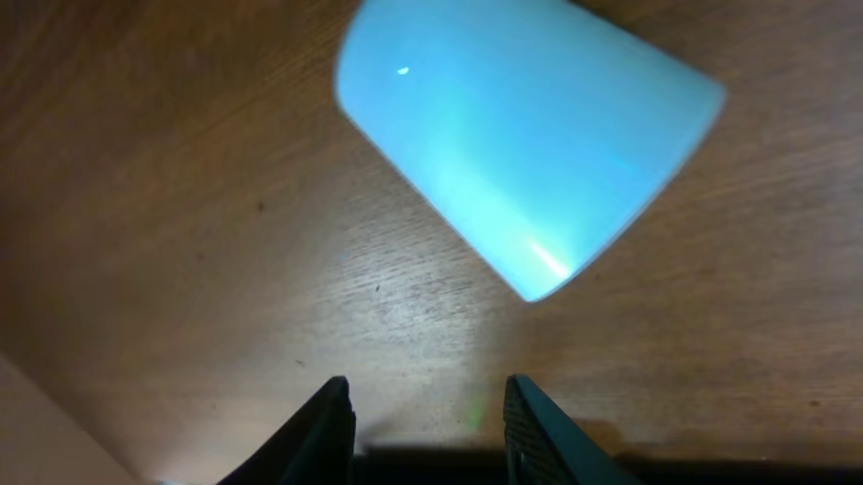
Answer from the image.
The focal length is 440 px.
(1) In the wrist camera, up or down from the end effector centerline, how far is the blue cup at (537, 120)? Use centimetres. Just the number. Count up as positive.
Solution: +5.4
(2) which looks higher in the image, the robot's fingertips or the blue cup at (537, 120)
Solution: the blue cup at (537, 120)
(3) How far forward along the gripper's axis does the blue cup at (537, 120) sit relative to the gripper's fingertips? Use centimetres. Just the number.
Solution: 2.8
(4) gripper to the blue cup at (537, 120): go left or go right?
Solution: right
